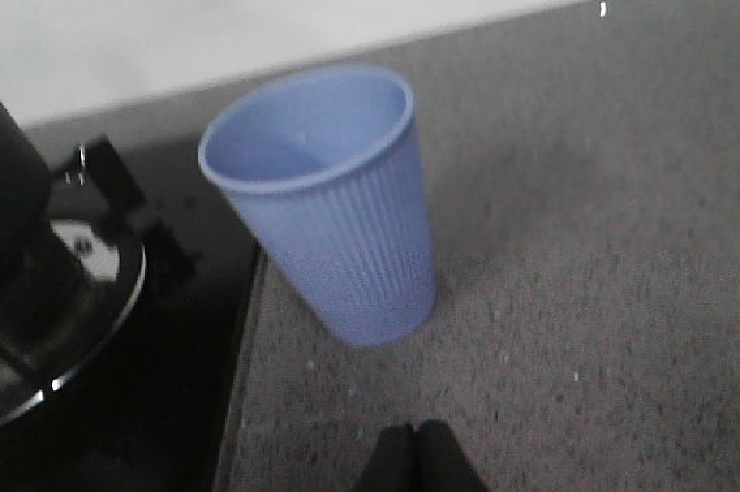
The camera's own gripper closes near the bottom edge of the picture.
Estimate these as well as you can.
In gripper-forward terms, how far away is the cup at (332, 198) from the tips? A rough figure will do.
11 cm
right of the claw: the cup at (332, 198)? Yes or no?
no
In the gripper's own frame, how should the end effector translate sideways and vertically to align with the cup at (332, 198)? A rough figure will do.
left 3 cm, up 3 cm
